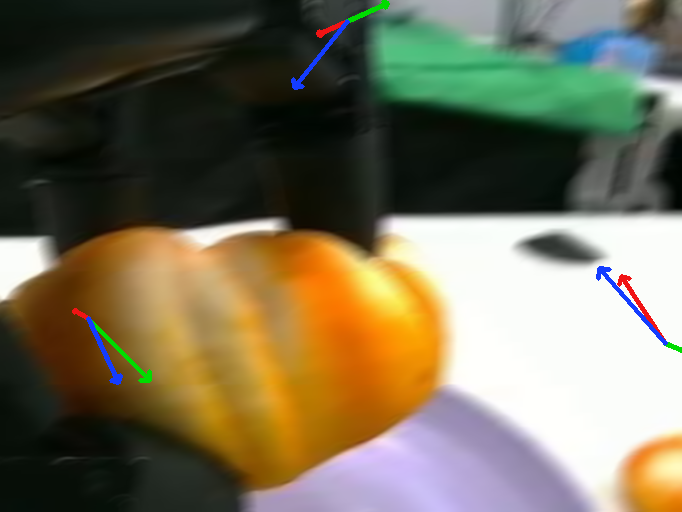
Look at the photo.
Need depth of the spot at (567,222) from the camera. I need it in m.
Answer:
0.629 meters.
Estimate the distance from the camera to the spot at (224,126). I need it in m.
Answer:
0.749 meters.
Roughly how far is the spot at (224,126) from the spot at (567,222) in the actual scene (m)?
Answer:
0.363 meters.
